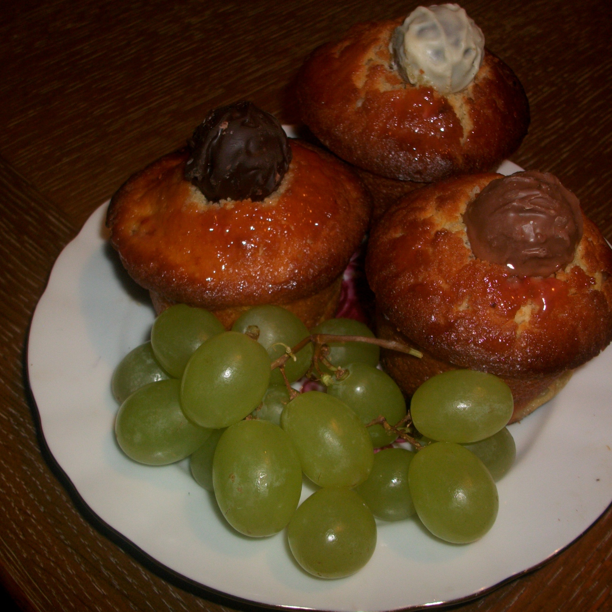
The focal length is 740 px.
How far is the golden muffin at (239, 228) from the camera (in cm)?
23.9
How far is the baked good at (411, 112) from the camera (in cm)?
27.2
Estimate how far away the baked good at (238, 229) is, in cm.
23.9
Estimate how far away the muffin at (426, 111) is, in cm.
27.2
